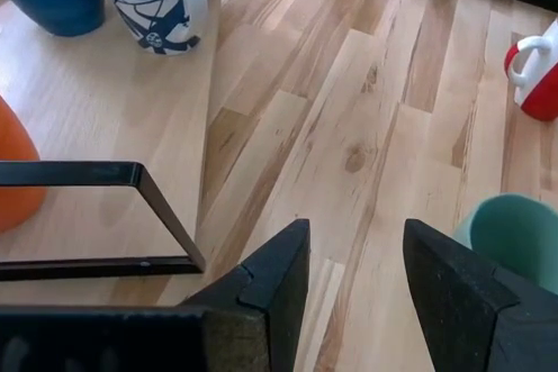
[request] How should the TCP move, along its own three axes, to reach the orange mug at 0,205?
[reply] 0.222 meters left, then 0.043 meters down, then 0.114 meters forward
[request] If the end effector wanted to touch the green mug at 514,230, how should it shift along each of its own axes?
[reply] 0.137 meters right, then 0.086 meters down, then 0.159 meters forward
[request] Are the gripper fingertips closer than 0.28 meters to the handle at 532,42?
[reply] no
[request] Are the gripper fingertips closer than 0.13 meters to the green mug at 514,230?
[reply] no
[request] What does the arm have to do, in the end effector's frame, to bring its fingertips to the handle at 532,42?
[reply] 0.207 meters right, then 0.055 meters up, then 0.316 meters forward
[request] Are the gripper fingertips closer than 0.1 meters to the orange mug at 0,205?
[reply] no
